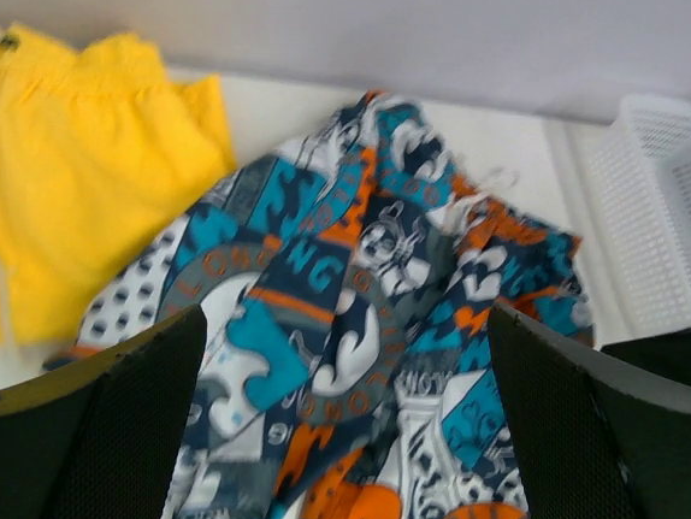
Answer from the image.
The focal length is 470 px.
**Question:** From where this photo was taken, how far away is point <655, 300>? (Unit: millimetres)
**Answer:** roughly 585 mm

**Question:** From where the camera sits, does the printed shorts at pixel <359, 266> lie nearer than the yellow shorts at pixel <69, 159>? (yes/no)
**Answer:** no

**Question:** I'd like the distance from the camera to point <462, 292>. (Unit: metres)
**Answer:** roughly 0.481 m

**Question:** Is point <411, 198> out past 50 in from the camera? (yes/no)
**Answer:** no

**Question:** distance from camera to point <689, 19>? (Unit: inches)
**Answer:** roughly 21.5 in

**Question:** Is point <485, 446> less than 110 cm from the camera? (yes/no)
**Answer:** yes

